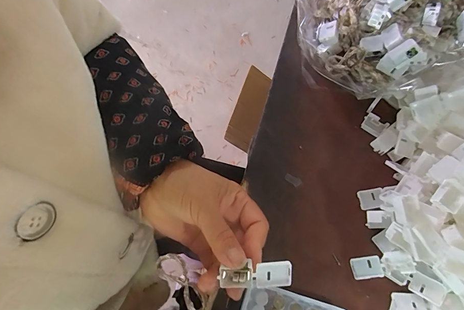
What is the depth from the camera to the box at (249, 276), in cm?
23.2
